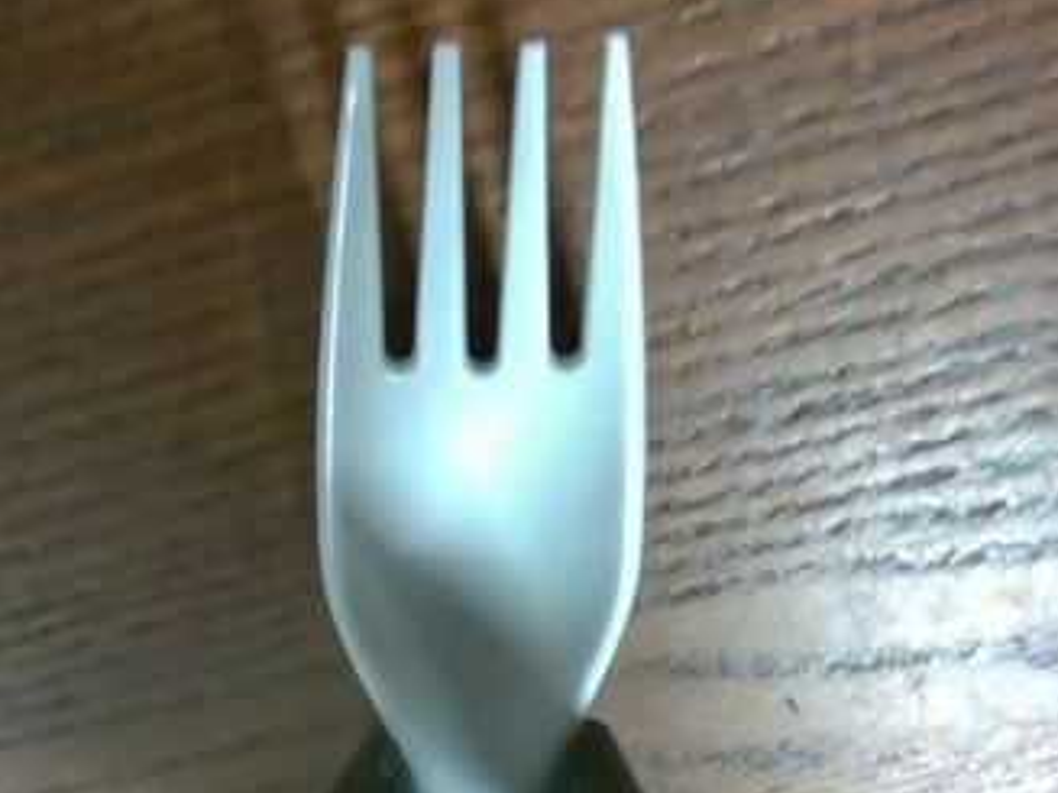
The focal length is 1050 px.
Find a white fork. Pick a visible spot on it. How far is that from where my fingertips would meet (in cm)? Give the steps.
Where the fingertips would meet: at (451, 783), depth ≈ 9.5 cm
White fork: at (480, 454), depth ≈ 8.2 cm
Forward = object depth - fingertip depth = 8.2 - 9.5 = -1.3 cm
Right of the fingertips ≈ 0.2 cm
Down from the fingertips ≈ -3.0 cm
Distance = sqrt(forward^2 + right^2 + down^2) = sqrt((-1.3)^2 + 0.2^2 + (-3.0)^2) = 3.3 cm
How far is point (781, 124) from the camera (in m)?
0.079
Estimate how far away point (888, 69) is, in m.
0.078
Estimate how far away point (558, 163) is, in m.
0.079
